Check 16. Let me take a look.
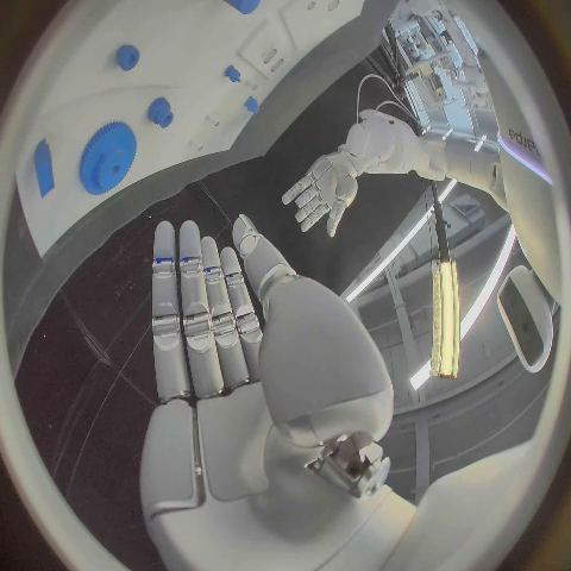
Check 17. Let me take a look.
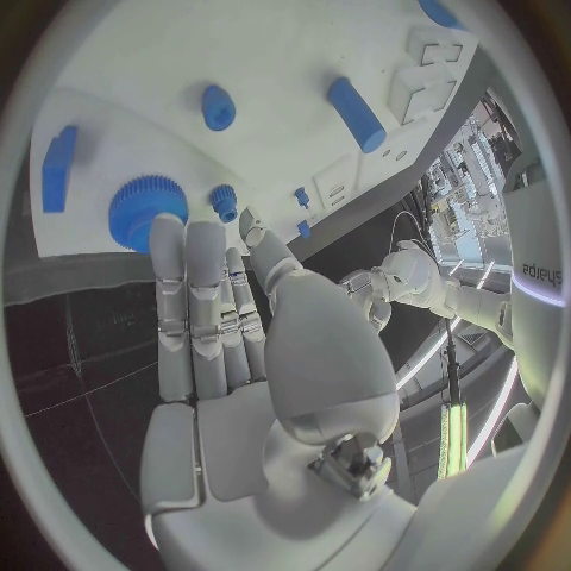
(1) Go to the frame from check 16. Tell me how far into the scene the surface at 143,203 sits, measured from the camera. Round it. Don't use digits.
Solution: Twenty centimetres.
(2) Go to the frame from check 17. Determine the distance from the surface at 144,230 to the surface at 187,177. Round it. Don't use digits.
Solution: Four centimetres.
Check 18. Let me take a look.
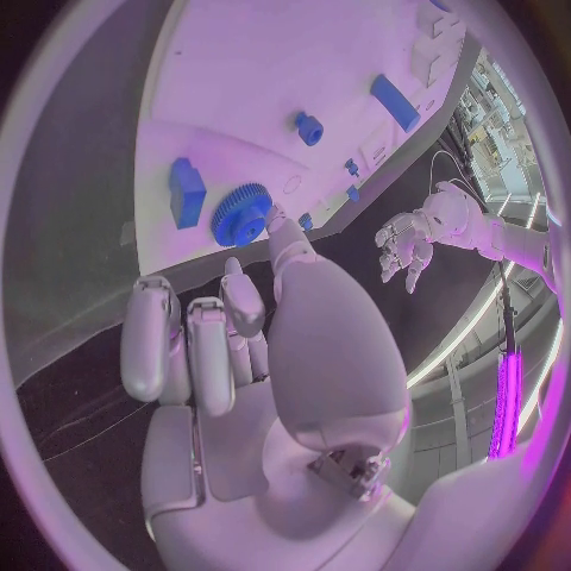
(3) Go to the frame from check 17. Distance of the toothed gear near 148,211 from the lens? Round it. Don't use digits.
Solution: Eight centimetres.
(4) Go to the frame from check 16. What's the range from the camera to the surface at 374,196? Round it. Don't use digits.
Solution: One hundred five centimetres.
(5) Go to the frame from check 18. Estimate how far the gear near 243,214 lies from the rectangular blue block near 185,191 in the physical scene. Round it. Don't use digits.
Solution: Seven centimetres.
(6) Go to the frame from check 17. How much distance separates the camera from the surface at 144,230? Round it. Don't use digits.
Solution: Eight centimetres.
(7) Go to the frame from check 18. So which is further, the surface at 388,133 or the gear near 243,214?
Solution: The surface at 388,133.
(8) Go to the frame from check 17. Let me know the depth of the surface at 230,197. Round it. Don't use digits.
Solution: Twelve centimetres.
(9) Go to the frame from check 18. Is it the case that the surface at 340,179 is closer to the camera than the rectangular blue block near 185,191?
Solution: No.
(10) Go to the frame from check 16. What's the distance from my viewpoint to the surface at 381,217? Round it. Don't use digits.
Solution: One hundred fourteen centimetres.
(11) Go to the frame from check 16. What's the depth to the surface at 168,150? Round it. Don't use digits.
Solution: Sixteen centimetres.
